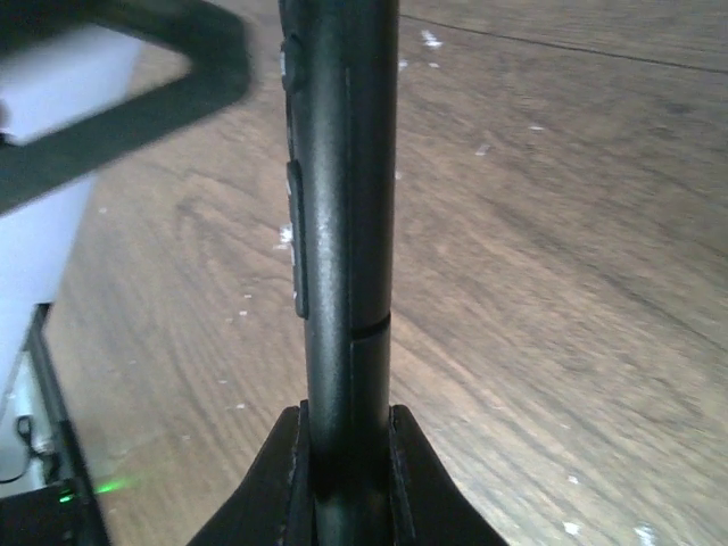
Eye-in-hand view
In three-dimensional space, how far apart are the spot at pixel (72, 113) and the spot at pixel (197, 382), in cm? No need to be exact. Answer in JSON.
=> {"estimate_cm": 39}
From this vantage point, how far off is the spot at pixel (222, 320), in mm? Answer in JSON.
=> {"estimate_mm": 318}
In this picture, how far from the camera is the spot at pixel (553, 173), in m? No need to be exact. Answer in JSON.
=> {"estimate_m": 0.18}
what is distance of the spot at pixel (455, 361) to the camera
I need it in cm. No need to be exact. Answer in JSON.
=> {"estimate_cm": 20}
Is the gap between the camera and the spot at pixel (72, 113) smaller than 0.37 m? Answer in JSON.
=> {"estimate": false}
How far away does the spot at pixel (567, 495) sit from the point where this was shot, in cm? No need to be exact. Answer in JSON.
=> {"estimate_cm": 16}
